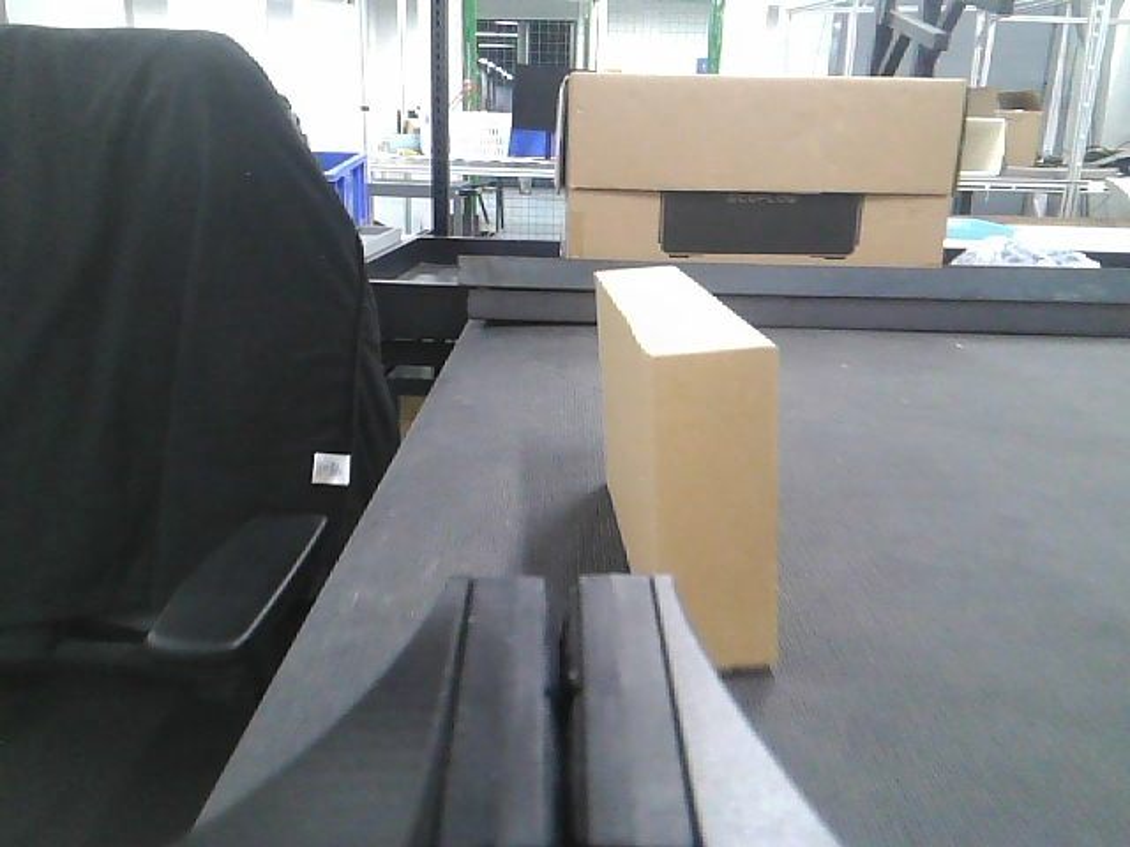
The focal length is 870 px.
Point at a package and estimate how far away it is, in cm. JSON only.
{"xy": [708, 168], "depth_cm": 102.1}
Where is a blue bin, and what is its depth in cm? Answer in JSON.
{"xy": [350, 172], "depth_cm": 176.2}
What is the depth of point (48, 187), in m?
0.858
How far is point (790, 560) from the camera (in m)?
0.493
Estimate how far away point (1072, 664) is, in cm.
39.9
